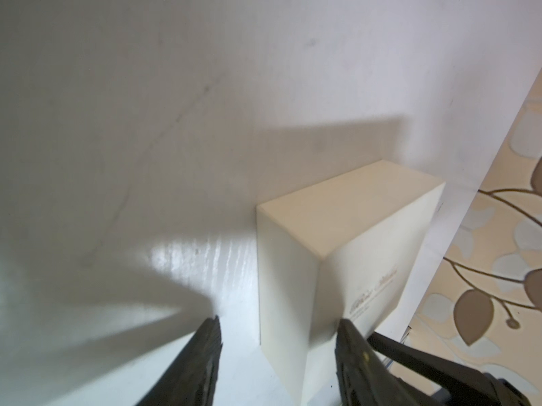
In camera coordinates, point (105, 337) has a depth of 7.4 centimetres.
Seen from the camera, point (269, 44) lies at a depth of 6.5 centimetres.
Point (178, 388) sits 6.2 centimetres from the camera.
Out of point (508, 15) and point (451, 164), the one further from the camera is point (451, 164).
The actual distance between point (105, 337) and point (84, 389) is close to 2.0 centimetres.
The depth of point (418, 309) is 51.1 centimetres.
